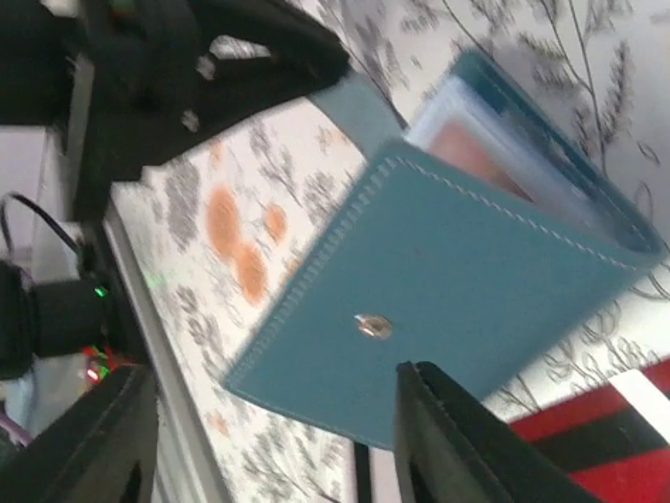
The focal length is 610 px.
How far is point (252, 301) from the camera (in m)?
0.318
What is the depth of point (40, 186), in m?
0.783
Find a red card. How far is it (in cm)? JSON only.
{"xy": [595, 435], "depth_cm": 15.9}
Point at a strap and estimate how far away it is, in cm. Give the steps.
Pixel: (357, 106)
Endpoints: (341, 130), (380, 90)
Apparent size = sqrt((380 - 341)^2 + (130 - 90)^2) = 56 px
Real size ≈ 2.1 cm
Distance from the camera = focal length * real size / apparent size = 610 * 2.1 / 56 = 22.9 cm
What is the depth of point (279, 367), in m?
0.168
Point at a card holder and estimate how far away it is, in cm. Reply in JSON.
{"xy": [449, 279], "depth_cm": 14.4}
